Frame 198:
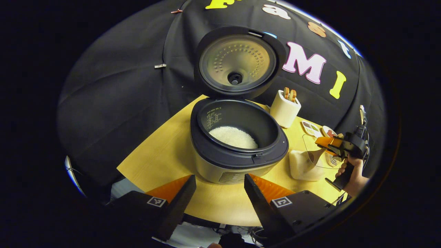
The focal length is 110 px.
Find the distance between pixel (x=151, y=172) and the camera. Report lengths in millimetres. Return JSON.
{"estimate_mm": 249}
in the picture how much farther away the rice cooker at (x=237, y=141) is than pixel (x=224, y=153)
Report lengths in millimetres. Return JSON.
{"estimate_mm": 143}
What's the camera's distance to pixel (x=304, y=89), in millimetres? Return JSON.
{"estimate_mm": 600}
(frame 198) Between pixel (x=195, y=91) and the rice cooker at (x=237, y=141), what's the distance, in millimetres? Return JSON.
{"estimate_mm": 698}
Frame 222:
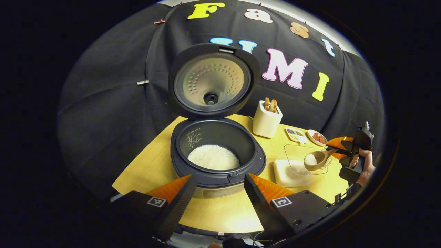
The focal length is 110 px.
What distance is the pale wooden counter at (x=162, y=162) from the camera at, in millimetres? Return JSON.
{"estimate_mm": 348}
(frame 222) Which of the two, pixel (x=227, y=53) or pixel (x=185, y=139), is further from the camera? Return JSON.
{"estimate": "pixel (x=185, y=139)"}
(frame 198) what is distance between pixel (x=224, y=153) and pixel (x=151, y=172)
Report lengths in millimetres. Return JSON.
{"estimate_mm": 240}
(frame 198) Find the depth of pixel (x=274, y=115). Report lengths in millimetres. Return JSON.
{"estimate_mm": 527}
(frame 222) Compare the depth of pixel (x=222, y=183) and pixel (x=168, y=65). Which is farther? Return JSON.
{"estimate": "pixel (x=168, y=65)"}
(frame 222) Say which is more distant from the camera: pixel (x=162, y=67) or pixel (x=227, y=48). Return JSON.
{"estimate": "pixel (x=162, y=67)"}
